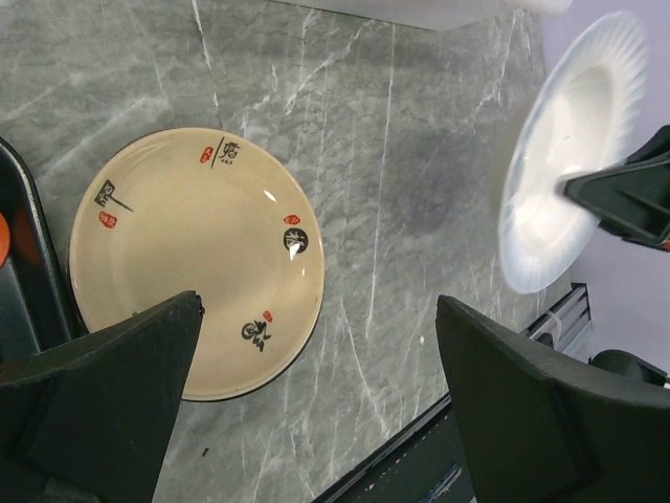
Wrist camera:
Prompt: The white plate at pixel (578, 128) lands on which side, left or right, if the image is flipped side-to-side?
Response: left

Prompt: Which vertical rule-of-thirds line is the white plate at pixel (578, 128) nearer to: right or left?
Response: right

